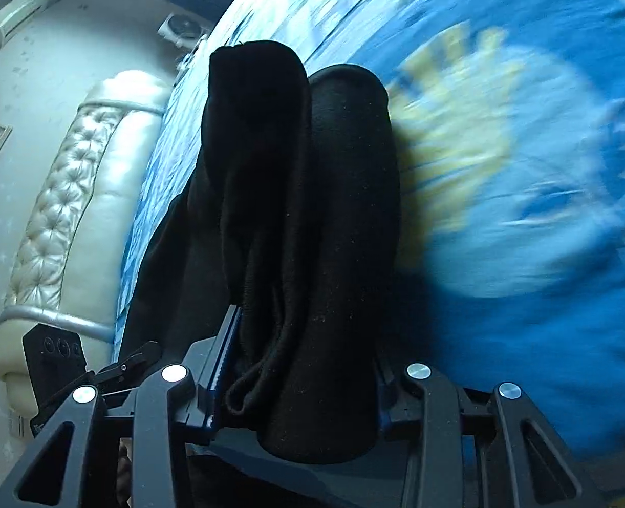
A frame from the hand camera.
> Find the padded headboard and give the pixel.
(88, 197)
